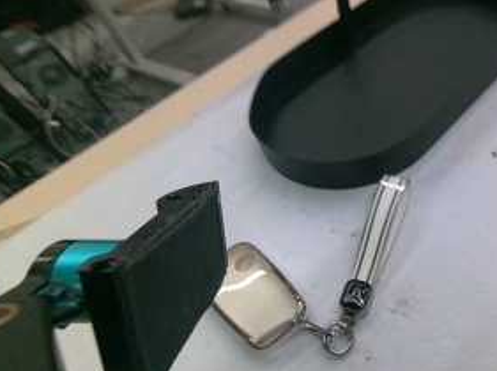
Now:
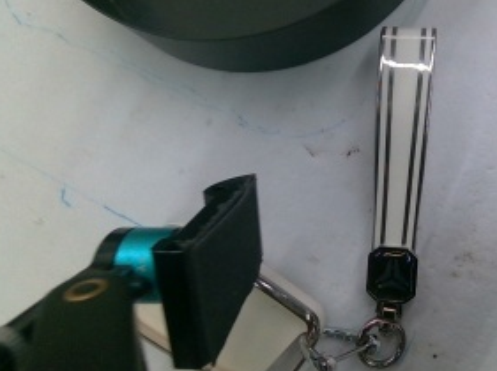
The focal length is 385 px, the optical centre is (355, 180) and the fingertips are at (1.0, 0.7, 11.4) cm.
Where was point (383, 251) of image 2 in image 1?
[354, 282]
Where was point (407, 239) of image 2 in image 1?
[370, 278]
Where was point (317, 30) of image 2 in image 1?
[351, 170]
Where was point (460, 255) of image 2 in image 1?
[400, 300]
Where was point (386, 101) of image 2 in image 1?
[376, 207]
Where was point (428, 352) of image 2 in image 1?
[365, 355]
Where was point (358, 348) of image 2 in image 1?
[322, 339]
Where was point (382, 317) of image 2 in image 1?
[342, 320]
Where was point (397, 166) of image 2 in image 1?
[372, 239]
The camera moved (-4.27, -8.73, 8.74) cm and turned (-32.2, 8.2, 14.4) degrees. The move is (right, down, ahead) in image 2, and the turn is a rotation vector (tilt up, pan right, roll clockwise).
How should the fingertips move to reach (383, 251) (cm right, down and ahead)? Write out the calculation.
Same point in image 1: (354, 282)
Lens distortion: small
With the camera's turn undone = (354, 282) rotated by (32.2, -8.2, -14.4) degrees = (295, 66)
Shift in y = 66 − 251 = -185 px
Pixels from centre = 66 − 180 = -114 px
Depth = (focal length × move down − pixels from centre × move ahead) ÷ shift = (385 × (-8.73) − (-114) × 8.74) ÷ (-185) = (-3361.05 − (-996.36)) ÷ (-185) = -2364.69 ÷ (-185) = 12.8 cm
Right of the camera = (x − centre x) × depth ÷ focal length = (383 − 355) × 12.8 ÷ 385 = 0.9 cm
Down from the camera = (y − centre y) × depth ÷ focal length = (251 − 180) × 12.8 ÷ 385 = 2.4 cm
From the fingertips = (right, down, depth) − fingertips = (0.9, 2.4, 12.8) − (1.0, 0.7, 11.4) = (-0.1, 1.7, 1.4) cm
Between the fingers? no
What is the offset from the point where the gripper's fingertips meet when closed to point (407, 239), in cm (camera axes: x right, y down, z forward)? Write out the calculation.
Same point in image 1: (370, 278)
Lens distortion: small
With the camera's turn undone = (370, 278) rotated by (32.2, -8.2, -14.4) degrees = (310, 58)
Shift in y = 58 − 239 = -181 px
Pixels from centre = 58 − 180 = -122 px
Depth = (focal length × move down − pixels from centre × move ahead) ÷ shift = (385 × (-8.73) − (-122) × 8.74) ÷ (-181) = (-3361.05 − (-1066.28)) ÷ (-181) = -2294.77 ÷ (-181) = 12.7 cm
Right of the camera = (x − centre x) × depth ÷ focal length = (407 − 355) × 12.7 ÷ 385 = 1.7 cm
Down from the camera = (y − centre y) × depth ÷ focal length = (239 − 180) × 12.7 ÷ 385 = 1.9 cm
From the fingertips = (right, down, depth) − fingertips = (1.7, 1.9, 12.7) − (1.0, 0.7, 11.4) = (0.7, 1.2, 1.3) cm
Between the fingers? maybe
